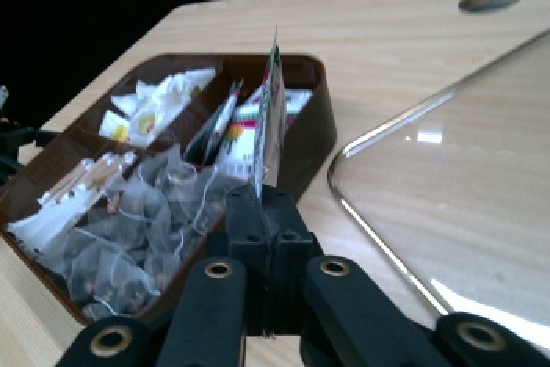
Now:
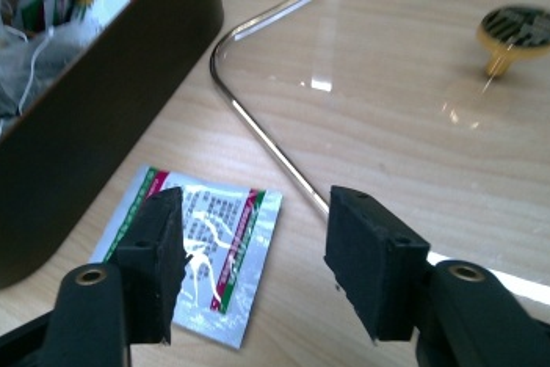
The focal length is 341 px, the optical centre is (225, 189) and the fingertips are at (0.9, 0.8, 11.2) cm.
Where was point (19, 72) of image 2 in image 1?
[192, 197]
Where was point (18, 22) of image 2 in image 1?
[186, 155]
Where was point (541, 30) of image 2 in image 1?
out of view
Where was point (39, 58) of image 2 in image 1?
[209, 188]
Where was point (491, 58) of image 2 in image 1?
out of view
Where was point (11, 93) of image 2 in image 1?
[186, 211]
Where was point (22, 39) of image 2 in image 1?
[193, 171]
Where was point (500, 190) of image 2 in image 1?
out of view
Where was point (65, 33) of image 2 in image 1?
[225, 168]
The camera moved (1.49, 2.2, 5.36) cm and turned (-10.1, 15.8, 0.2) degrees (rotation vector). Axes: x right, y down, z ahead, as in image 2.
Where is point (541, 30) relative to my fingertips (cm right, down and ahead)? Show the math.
In image 1: out of view, so can't triangulate
Estimated depth ≈ 15.7 cm
Right of the camera = (x - centre x) × depth / focal length = (541 - 225) × 15.7 / 341 = 14.5 cm
Down from the camera = (y - centre y) × depth / focal length = (30 - 189) × 15.7 / 341 = -7.3 cm
Offset = (right, down, depth) - fingertips = (14.5, -7.3, 15.7) - (0.9, 0.8, 11.2) = (13.6, -8.1, 4.5) cm
Between the fingers? no
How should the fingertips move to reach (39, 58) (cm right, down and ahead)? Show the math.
In image 1: (209, 188)
Lens distortion: small
Without the rotation = (209, 188) rotated by (10.1, -15.8, -0.2) degrees = (109, 125)
Disparity in x = 109 - 39 = 70 px
Pixels from centre = 109 - 225 = -116 px
Depth = (focal length × move right - pixels from centre × move ahead) / disparity = (341 × 1.49 - (-116) × 5.36) / 70 = (508.09 - (-621.76)) / 70 = 1129.85 / 70 = 16.1 cm
Right of the camera = (x - centre x) × depth / focal length = (39 - 225) × 16.1 / 341 = -8.8 cm
Down from the camera = (y - centre y) × depth / focal length = (58 - 189) × 16.1 / 341 = -6.2 cm
Offset = (right, down, depth) - fingertips = (-8.8, -6.2, 16.1) - (0.9, 0.8, 11.2) = (-9.7, -7.0, 4.9) cm
Between the fingers? no
